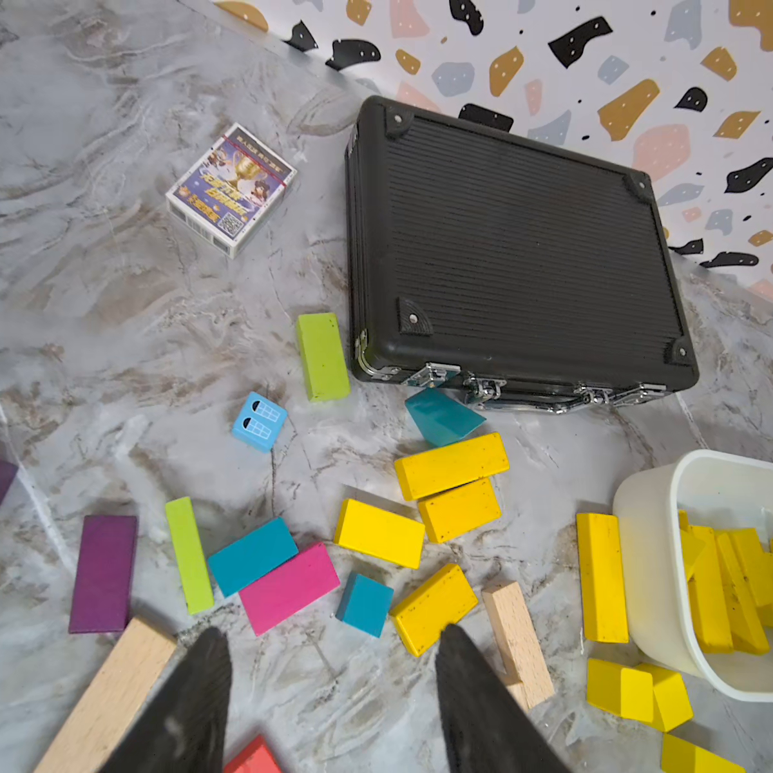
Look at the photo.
gripper opening for the teal cube at (366, 603) (mm):
32
gripper opening for the card box at (230, 187) (mm):
61
Euclidean distance the yellow block at (434, 606) to the teal cube at (366, 603) (mm):
50
